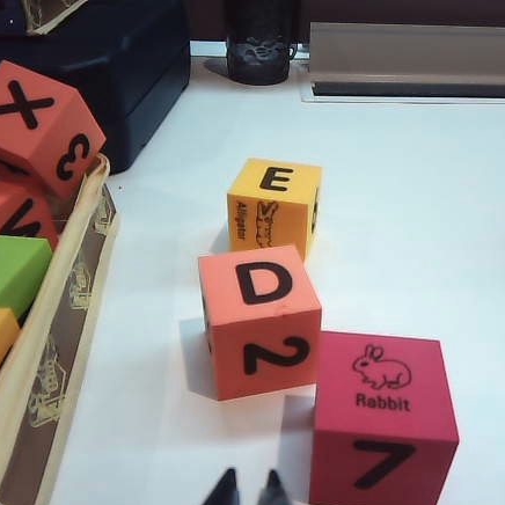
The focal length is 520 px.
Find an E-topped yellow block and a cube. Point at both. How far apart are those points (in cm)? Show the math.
E-topped yellow block: pixel (272, 196), depth ≈ 31.2 cm
Cube: pixel (386, 437), depth ≈ 18.4 cm
Difference in the image plane ≈ 11.5 cm
Depth difference = 31.2 - 18.4 = 12.8 cm
Total distance = √(difference in the image plane² + depth difference²) = √(11.5² + 12.8²) = 17.2 cm
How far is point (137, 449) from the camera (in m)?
0.233
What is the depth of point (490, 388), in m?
0.267
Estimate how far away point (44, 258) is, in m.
0.259
